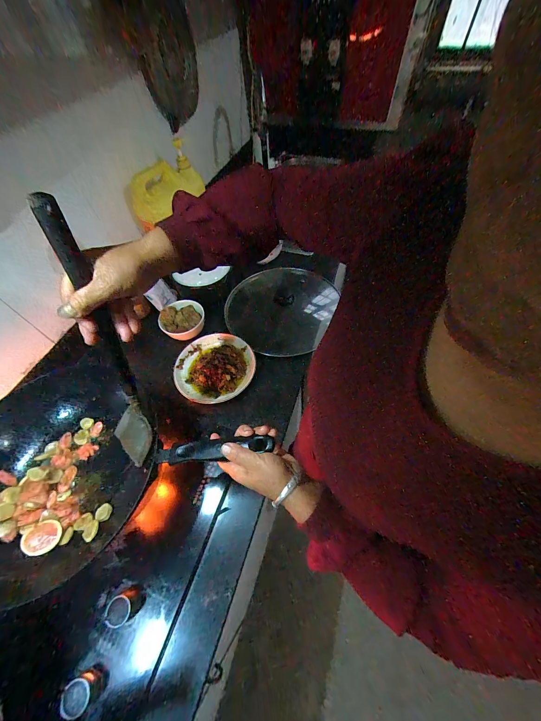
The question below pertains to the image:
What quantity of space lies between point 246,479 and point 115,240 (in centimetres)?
87.4

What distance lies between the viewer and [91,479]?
18.40 inches

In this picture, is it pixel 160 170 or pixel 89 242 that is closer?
pixel 160 170

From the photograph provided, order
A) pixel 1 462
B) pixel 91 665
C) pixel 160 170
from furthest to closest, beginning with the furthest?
pixel 160 170 > pixel 1 462 > pixel 91 665

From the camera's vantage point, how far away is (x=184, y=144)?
32.15 inches

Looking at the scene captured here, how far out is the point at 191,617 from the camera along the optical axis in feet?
1.404

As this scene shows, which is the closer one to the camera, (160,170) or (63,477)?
(63,477)

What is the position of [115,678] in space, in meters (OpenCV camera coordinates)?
(-0.227, 0.467, 0.388)

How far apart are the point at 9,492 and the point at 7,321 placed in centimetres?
33.8

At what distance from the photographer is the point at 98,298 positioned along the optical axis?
0.913ft

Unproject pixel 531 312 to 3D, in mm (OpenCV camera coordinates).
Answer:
(269, -49, 272)

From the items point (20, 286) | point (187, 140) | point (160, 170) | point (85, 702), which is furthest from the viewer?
point (187, 140)

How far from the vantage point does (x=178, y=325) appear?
27.44 inches

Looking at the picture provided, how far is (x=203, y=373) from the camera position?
0.617 metres

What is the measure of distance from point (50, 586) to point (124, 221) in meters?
0.865

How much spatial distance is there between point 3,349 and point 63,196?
40.7 cm

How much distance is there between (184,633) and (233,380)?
17.40 inches

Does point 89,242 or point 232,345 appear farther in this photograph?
point 89,242

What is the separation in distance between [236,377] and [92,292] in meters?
0.391

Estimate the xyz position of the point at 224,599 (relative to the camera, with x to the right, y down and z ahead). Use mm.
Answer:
(-77, 400, 443)

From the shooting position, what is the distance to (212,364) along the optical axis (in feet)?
2.055

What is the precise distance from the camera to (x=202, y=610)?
43.3cm

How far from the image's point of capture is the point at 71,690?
357mm
